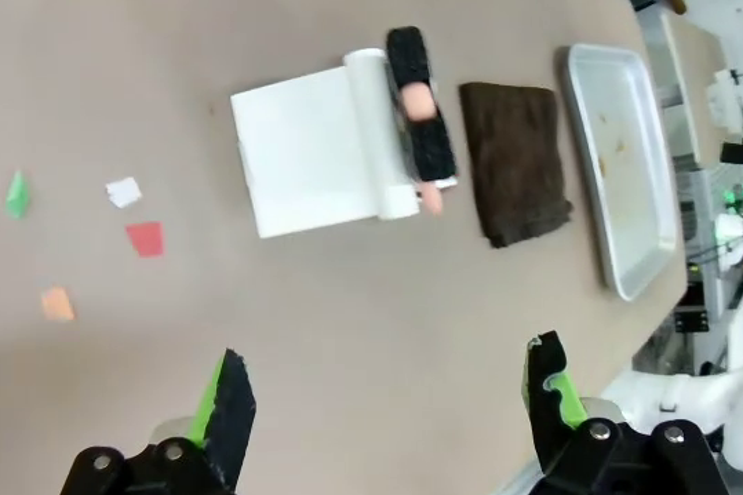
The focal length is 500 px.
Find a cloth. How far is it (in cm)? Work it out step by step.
Location: (512, 122)
Endpoints: (506, 87), (528, 237)
Span in pixels = √((528 - 506)² + (237 - 87)²) = 152 px
Physical span ≈ 16.4 cm
Depth = focal length · physical span / span in pixels = 500 · 16.4 / 152 = 53.9 cm
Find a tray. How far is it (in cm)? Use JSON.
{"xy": [612, 104], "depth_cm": 70.2}
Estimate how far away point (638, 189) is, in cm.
72.5
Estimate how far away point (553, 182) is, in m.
0.55
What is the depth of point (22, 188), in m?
0.26
